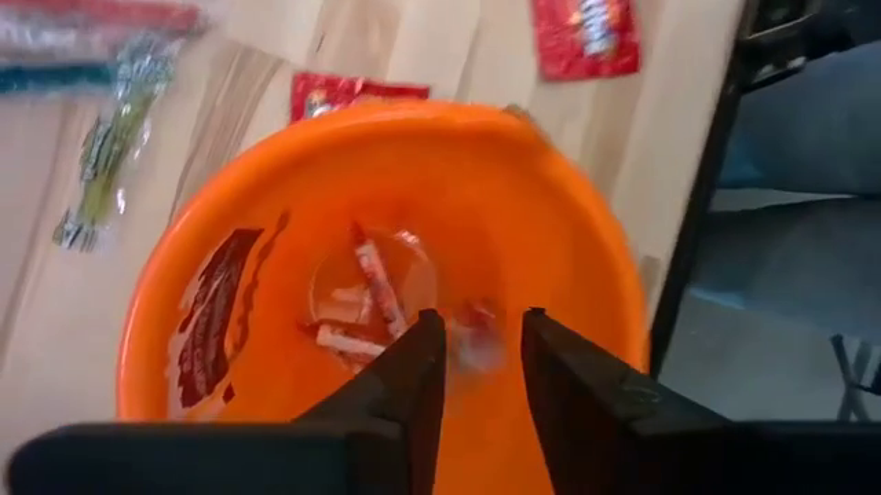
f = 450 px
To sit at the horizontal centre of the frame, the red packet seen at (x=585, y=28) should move left.
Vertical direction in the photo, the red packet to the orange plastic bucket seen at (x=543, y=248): down.
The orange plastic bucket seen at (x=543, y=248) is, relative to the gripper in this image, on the right.
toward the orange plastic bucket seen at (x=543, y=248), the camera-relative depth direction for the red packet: closer
